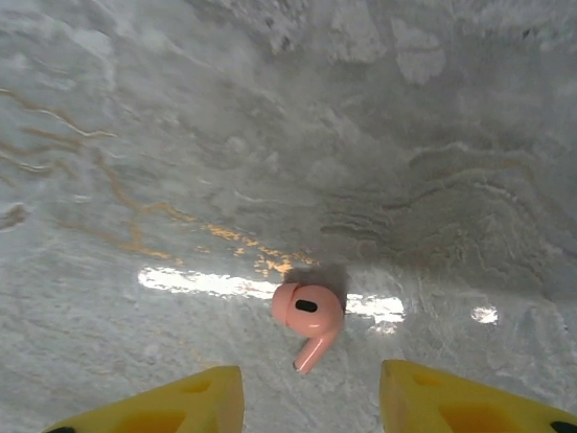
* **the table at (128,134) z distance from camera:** 5 in
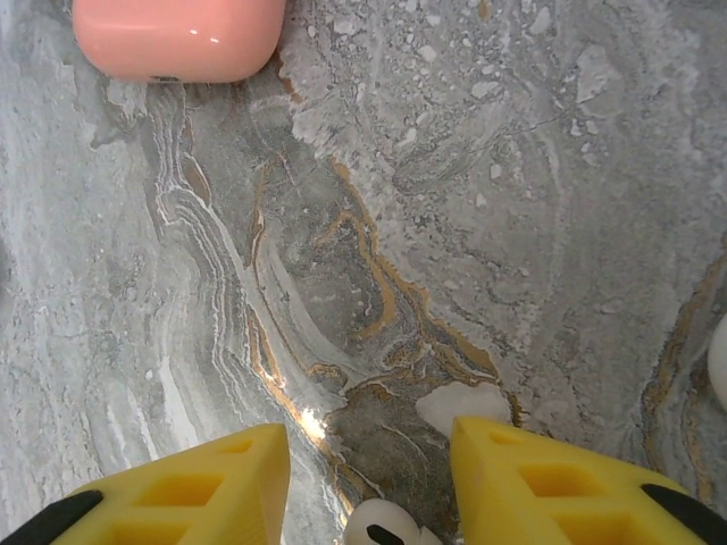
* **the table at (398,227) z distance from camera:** 4 in
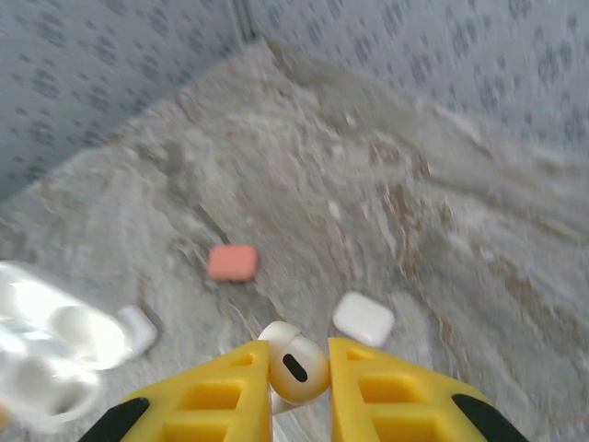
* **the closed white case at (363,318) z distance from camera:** 14 in
